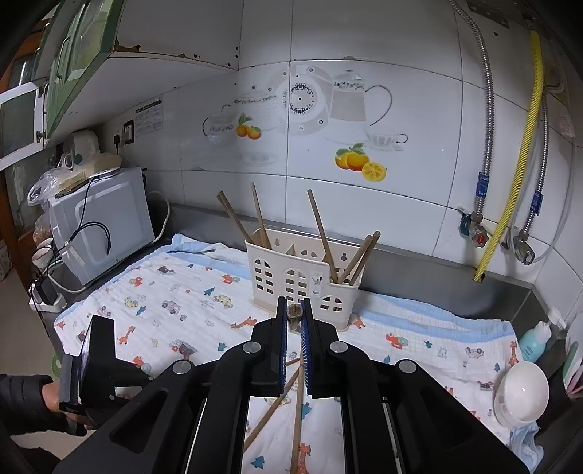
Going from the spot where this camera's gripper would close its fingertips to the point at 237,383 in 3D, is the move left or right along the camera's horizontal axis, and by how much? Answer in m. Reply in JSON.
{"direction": "left", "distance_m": 0.018}

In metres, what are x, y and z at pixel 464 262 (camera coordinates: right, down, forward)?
(0.368, 0.030, 0.370)

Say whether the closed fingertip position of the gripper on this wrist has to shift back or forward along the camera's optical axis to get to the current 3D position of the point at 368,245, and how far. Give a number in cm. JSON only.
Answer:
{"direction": "forward", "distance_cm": 10.5}

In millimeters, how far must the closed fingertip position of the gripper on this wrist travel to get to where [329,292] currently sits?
225

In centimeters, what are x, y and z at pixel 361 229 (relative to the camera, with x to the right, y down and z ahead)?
(14.4, -3.8, 44.1)

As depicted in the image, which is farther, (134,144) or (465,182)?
(134,144)

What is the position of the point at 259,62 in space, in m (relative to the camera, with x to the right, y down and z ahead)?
(-0.066, -0.388, 0.347)

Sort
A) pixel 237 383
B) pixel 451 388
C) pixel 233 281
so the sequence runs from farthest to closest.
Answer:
pixel 233 281, pixel 451 388, pixel 237 383

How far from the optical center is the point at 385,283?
44.1 centimetres

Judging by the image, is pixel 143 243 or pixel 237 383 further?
pixel 143 243

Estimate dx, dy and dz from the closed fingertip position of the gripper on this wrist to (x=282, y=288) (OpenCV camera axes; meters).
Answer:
(-0.016, 0.032, 0.248)

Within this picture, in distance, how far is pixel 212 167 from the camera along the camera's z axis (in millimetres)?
514

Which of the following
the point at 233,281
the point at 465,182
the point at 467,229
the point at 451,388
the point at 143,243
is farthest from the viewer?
the point at 143,243

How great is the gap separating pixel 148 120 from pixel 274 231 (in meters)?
0.581

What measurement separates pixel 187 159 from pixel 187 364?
1.962 ft

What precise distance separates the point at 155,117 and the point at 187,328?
60.9 centimetres

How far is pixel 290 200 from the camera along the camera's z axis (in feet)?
1.562

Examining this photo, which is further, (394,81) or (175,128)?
(175,128)

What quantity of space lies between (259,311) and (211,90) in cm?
51.4

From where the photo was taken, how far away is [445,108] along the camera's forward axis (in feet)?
0.869

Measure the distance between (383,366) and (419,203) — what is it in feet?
1.260

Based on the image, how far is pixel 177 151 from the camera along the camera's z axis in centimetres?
53.3

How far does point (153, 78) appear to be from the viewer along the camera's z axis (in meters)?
0.298

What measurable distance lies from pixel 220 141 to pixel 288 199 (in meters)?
0.220

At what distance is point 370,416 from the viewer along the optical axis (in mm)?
46

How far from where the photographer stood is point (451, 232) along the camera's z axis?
36.1 centimetres

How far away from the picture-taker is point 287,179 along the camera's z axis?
0.456 metres
